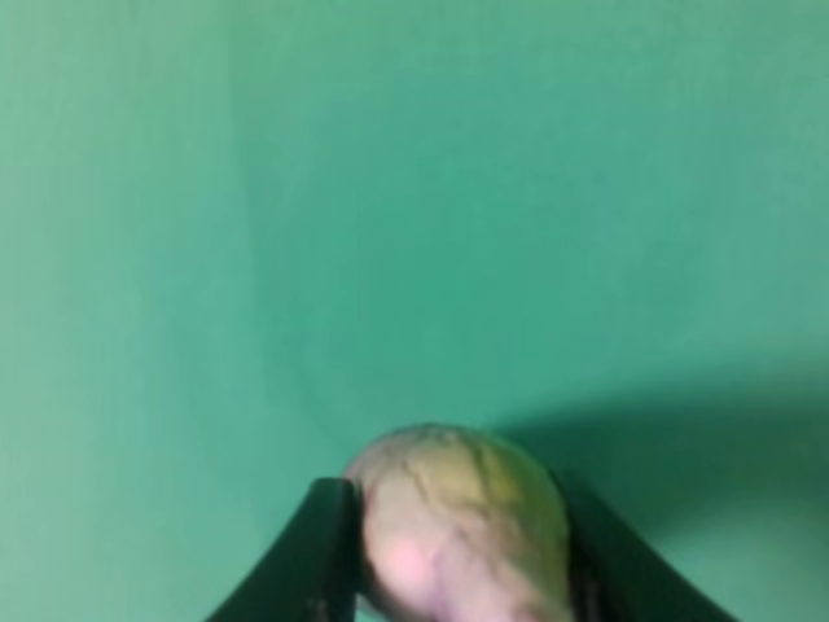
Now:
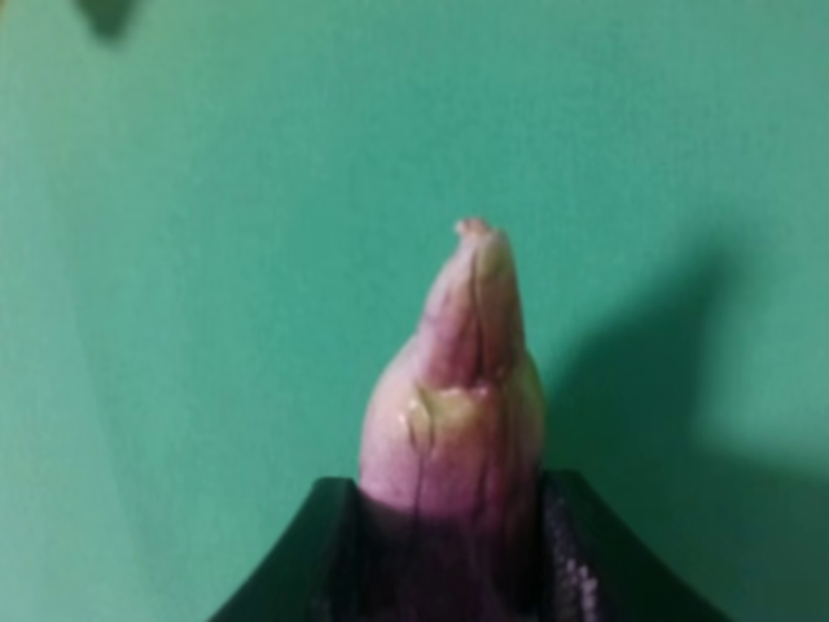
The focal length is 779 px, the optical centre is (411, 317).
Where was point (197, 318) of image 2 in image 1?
[332, 73]
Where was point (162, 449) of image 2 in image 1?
[289, 195]
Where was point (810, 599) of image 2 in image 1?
on the gripper
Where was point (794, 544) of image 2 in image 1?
on the gripper
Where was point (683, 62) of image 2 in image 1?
out of view
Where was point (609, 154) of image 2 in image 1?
out of view
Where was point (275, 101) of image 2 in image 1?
out of view
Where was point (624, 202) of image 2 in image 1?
out of view
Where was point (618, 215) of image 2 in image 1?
out of view
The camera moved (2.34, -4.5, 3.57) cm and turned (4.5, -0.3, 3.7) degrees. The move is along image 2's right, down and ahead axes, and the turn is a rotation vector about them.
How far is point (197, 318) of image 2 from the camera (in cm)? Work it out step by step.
Same point in image 1: (332, 73)
Lens distortion: small
Corrected for the turn = (332, 73) rotated by (-4.5, 0.3, -3.7) degrees = (324, 144)
Shift in y = 144 - 318 = -174 px
Pixels from centre = 144 - 317 = -173 px
Depth = (focal length · move down - pixels from centre · move ahead) / shift = (779 · (-4.5) - (-173) · 3.57) / (-174) = (-3505.5 - (-617.61)) / (-174) = -2887.89 / (-174) = 16.6 cm
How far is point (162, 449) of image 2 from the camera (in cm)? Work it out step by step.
Same point in image 1: (289, 195)
Lens distortion: small
Corrected for the turn = (289, 195) rotated by (-4.5, 0.3, -3.7) degrees = (289, 265)
Shift in y = 265 - 449 = -184 px
Pixels from centre = 265 - 317 = -52 px
Depth = (focal length · move down - pixels from centre · move ahead) / shift = (779 · (-4.5) - (-52) · 3.57) / (-184) = (-3505.5 - (-185.64)) / (-184) = -3319.86 / (-184) = 18.0 cm
